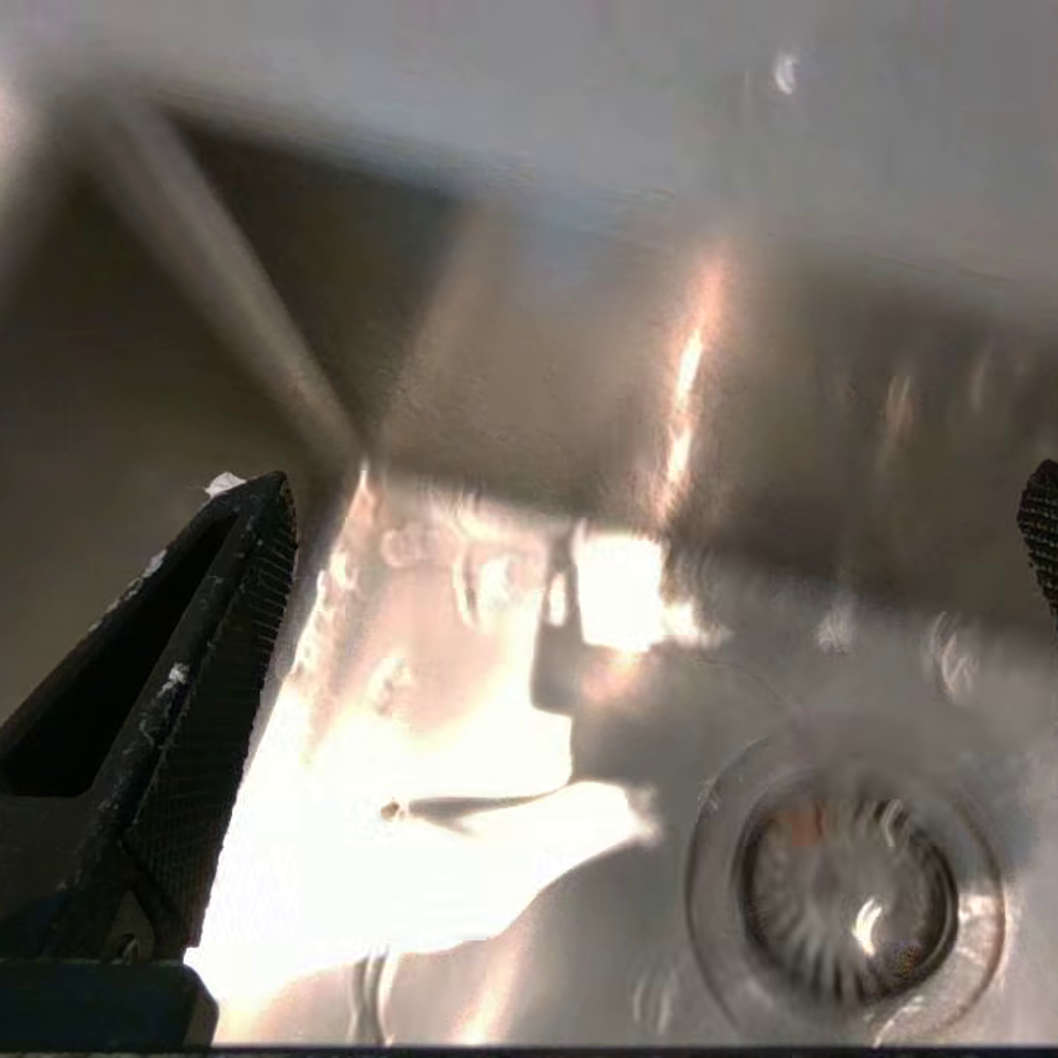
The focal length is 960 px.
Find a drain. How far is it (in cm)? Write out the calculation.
Pixel: (845, 876)
Endpoints: (740, 889), (953, 912)
Apparent size = √((953 − 740)² + (912 − 889)²) = 214 px
Real size ≈ 8.6 cm
Depth = focal length × real size / apparent size = 960 × 8.6 / 214 = 38.6 cm
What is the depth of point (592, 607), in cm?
41.2
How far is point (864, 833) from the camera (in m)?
0.388
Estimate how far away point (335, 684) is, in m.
0.405
